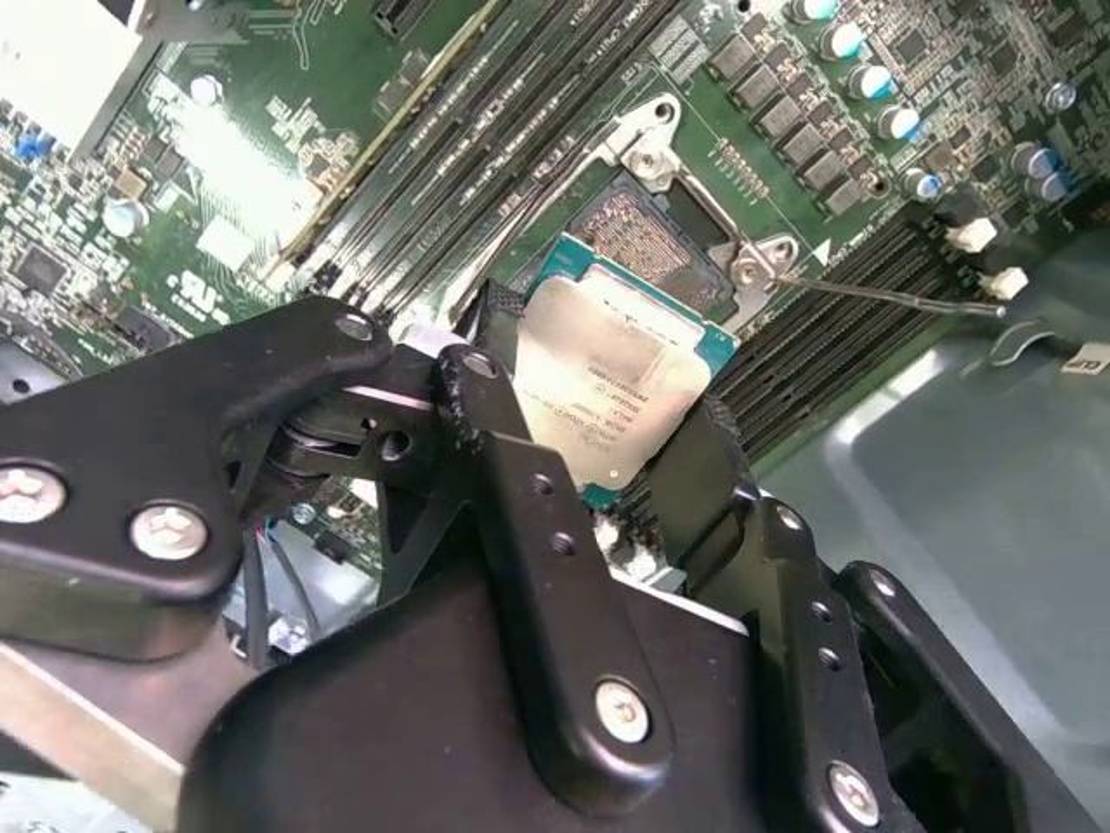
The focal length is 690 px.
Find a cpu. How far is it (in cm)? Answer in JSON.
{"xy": [616, 373], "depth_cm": 14.9}
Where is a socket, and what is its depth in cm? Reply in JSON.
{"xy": [656, 236], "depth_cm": 20.6}
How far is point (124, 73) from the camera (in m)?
0.177
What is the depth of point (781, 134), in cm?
19.6
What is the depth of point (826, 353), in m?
0.229
